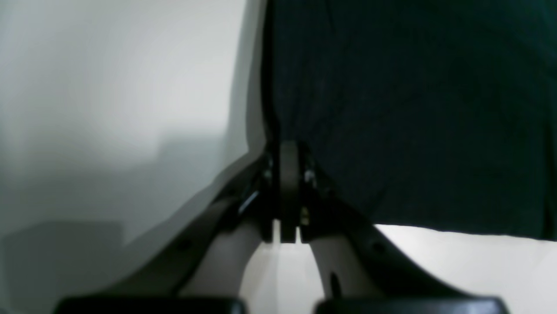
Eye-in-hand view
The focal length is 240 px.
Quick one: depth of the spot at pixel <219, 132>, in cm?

11.9 cm.

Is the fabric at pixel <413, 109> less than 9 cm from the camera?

No.

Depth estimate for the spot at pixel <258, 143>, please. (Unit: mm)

123 mm.

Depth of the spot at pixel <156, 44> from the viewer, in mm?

115 mm.

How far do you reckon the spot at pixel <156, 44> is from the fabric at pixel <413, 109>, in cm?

14.5 cm.

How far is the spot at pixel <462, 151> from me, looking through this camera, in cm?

14.6 cm.

